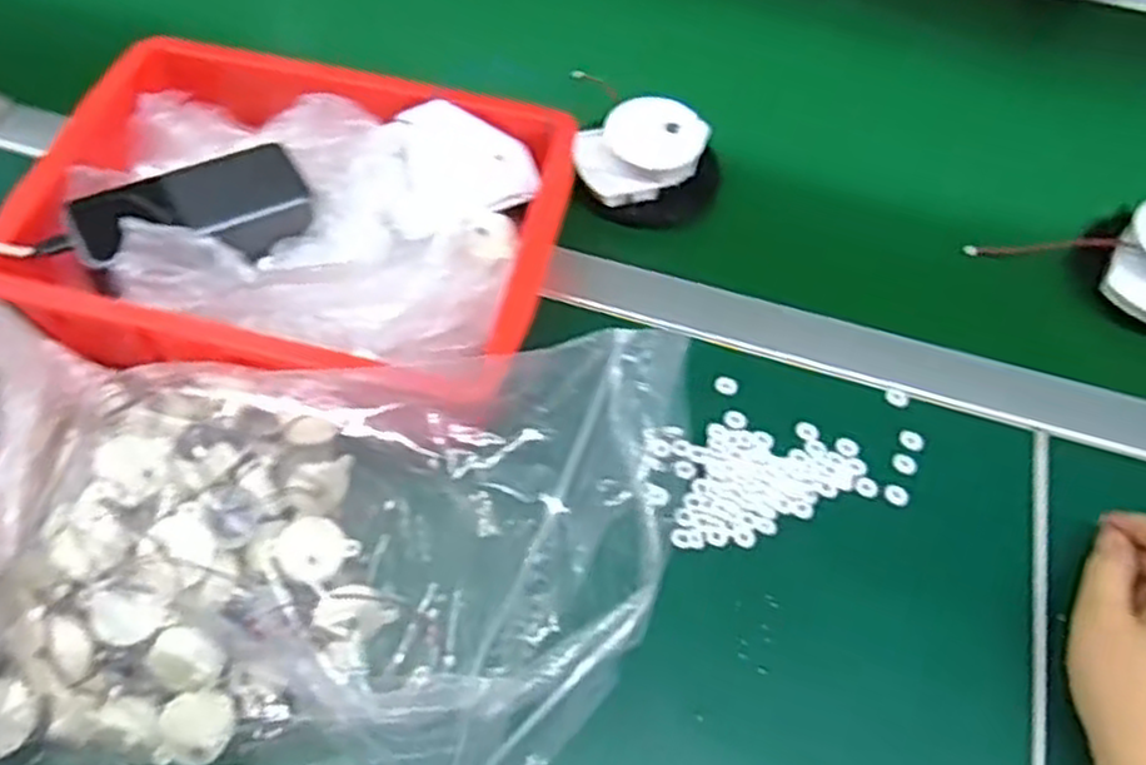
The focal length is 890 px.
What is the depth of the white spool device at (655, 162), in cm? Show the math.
Edge pixels: (573, 162), (718, 162)
Physical size ≈ 9.9 cm
Size in the image = 718 − 573 = 145 px
Depth = focal length × physical size / size in the image = 890 × 9.9 / 145 = 60.8 cm
